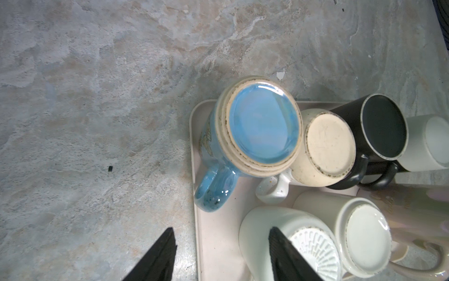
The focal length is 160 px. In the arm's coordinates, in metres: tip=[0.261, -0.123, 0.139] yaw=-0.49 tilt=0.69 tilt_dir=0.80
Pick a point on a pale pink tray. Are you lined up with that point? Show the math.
Pale pink tray: at (220, 261)
Spot straight below the gripper: (198, 203)
Offset right in the image: about 0.030 m
Offset up in the image: about -0.071 m
Image right, in the arm's axes = (cos(yaw), sin(yaw)) = (cos(-0.49), sin(-0.49)) = (0.882, -0.471)
Image up, in the arm's axes = (-sin(yaw), cos(yaw)) = (0.471, 0.882)
Move = offset right * image right + offset up * image up = 0.030 * (0.882, -0.471) + (-0.071) * (0.471, 0.882) = (-0.007, -0.077) m
Target = tip + move = (0.261, -0.123) + (-0.007, -0.077) = (0.254, -0.200) m
Distance to move = sqrt((-0.007)^2 + (-0.077)^2) = 0.077 m
Lined up (within 0.02 m)? 0.077 >= 0.02, so no
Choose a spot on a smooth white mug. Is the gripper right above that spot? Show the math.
Smooth white mug: at (351, 216)
Spot straight below the gripper: (198, 203)
Offset right in the image: about 0.164 m
Offset up in the image: about -0.008 m
Image right, in the arm's axes = (cos(yaw), sin(yaw)) = (cos(-0.49), sin(-0.49)) = (0.882, -0.471)
Image up, in the arm's axes = (-sin(yaw), cos(yaw)) = (0.471, 0.882)
Move = offset right * image right + offset up * image up = 0.164 * (0.882, -0.471) + (-0.008) * (0.471, 0.882) = (0.141, -0.084) m
Target = tip + move = (0.261, -0.123) + (0.141, -0.084) = (0.402, -0.207) m
Distance to move = sqrt(0.141^2 + (-0.084)^2) = 0.164 m
Lined up (within 0.02 m)? 0.164 >= 0.02, so no
